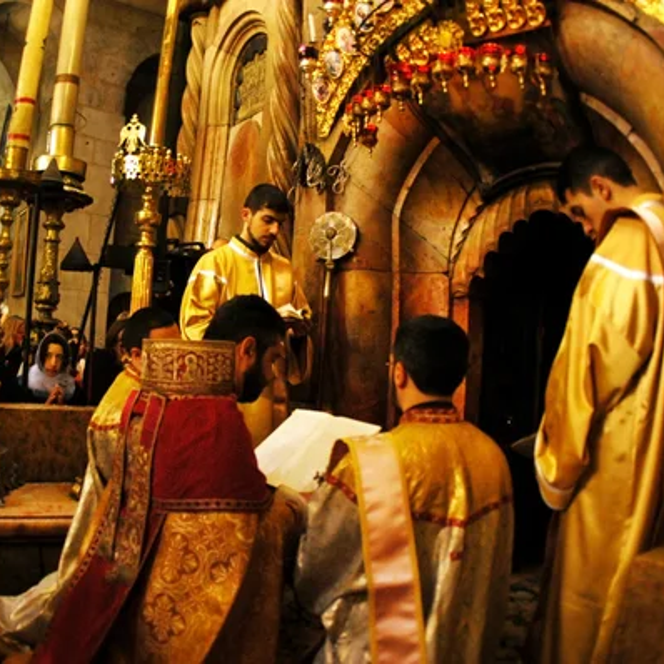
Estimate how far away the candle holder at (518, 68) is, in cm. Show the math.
Edge pixels: (522, 44), (522, 87)
Actual size ≈ 25.5 cm
Apparent size = 87 - 44 = 43 px
Focal length ≈ 860 px
Distance = focal length × actual size / apparent size = 860 × 25.5 / 43 = 510.0 cm
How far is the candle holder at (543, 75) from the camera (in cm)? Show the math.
Edge pixels: (546, 52), (541, 98)
Actual size ≈ 27.8 cm
Apparent size = √((546 - 541)² + (98 - 52)²) = 46 px
Distance = focal length × actual size / apparent size = 860 × 27.8 / 46 = 519.7 cm
